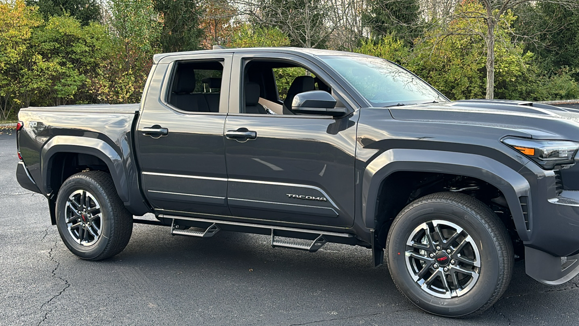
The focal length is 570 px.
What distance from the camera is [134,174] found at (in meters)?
5.23

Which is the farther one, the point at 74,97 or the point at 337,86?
the point at 74,97

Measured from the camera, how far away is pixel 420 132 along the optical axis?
12.9 feet

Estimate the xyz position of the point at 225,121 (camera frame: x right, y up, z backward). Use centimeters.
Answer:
(-53, 34, -481)

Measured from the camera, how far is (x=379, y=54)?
23.4m

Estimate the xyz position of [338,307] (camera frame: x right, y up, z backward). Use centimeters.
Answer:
(37, -108, -427)

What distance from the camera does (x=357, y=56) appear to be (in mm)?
5303

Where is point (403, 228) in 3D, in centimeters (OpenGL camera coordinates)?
(81, -47, -403)

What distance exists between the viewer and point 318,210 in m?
4.40

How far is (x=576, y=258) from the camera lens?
4012mm

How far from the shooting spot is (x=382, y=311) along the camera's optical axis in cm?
417

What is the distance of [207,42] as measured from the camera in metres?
32.6

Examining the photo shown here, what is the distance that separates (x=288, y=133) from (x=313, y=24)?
67.9 feet

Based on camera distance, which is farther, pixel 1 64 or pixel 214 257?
pixel 1 64

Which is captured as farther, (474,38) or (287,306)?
(474,38)

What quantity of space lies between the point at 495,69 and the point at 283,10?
30.0 feet

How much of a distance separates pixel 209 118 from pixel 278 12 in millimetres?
18850

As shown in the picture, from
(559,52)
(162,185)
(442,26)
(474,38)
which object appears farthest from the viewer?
(559,52)

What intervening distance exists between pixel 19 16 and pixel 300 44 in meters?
10.7

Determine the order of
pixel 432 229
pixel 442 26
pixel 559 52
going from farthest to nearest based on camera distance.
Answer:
1. pixel 559 52
2. pixel 442 26
3. pixel 432 229

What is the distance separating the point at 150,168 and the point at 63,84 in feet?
60.6

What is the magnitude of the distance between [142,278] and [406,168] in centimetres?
258

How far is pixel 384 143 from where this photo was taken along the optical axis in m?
4.06
